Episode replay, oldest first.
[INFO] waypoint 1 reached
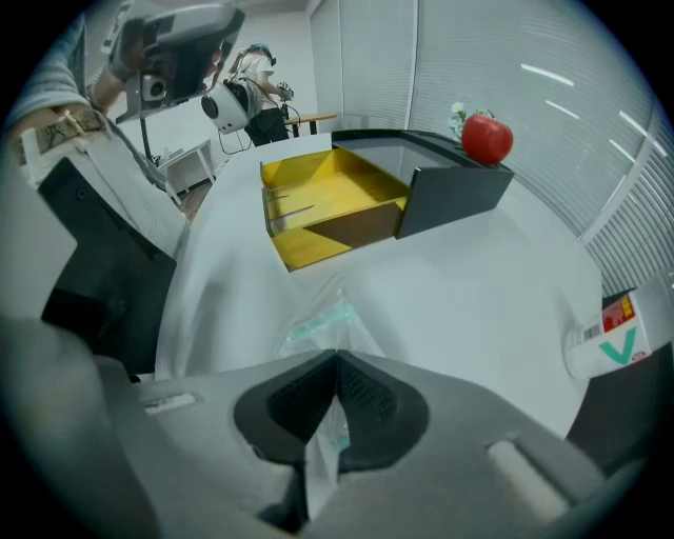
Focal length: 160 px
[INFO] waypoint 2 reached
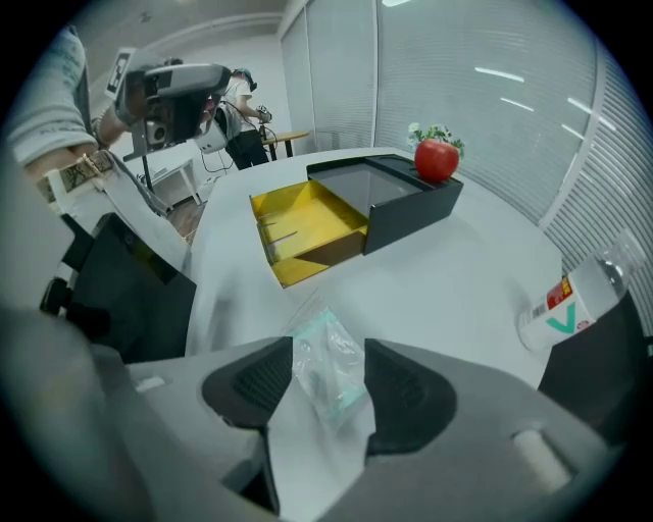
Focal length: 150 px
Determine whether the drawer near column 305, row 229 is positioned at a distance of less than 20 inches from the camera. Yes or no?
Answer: yes
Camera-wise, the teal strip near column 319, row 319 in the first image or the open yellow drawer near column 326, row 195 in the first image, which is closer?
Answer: teal strip
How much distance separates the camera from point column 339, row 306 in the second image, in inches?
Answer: 6.8
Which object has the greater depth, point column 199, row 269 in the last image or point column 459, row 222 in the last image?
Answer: point column 459, row 222 in the last image
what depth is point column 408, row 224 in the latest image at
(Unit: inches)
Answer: 8.8
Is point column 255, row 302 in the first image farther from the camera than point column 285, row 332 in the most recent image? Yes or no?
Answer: no
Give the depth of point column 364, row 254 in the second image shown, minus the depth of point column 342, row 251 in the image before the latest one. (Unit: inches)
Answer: 2.5
